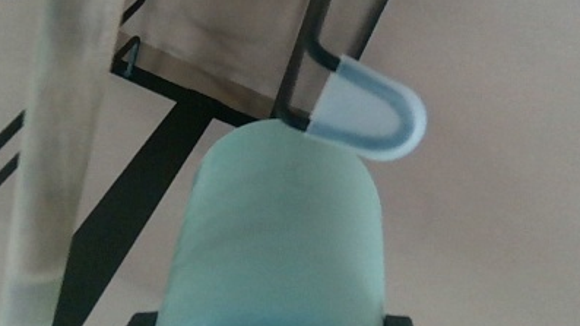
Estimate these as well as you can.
### If something were placed exactly halfway between the pale-tipped prong and the pale green cup, would it appear to the right of the pale-tipped prong?
A. no B. yes
A.

### If the pale-tipped prong and the pale green cup were packed in a box in reverse order from how the photo shows them, which side would the pale green cup be on, right or left?
A. right B. left
A.

